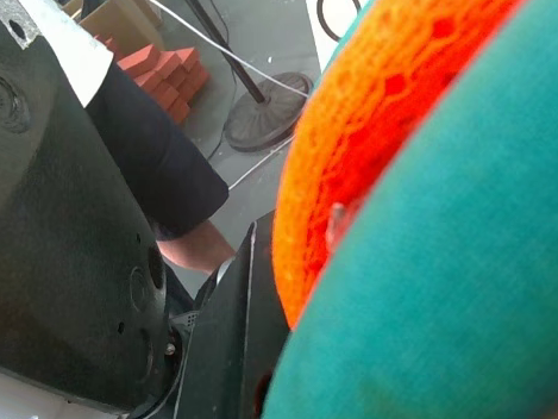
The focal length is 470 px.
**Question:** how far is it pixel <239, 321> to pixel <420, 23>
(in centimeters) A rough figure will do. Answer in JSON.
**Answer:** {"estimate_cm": 5}

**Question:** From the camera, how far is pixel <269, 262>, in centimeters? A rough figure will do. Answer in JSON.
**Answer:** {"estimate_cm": 8}

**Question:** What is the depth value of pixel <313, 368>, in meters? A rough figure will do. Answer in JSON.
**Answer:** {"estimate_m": 0.06}

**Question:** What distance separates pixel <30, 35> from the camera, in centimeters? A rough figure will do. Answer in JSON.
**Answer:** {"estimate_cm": 20}

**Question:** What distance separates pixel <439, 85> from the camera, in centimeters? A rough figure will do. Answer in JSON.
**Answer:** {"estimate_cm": 6}

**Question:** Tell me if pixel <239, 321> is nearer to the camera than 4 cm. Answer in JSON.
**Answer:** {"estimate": false}

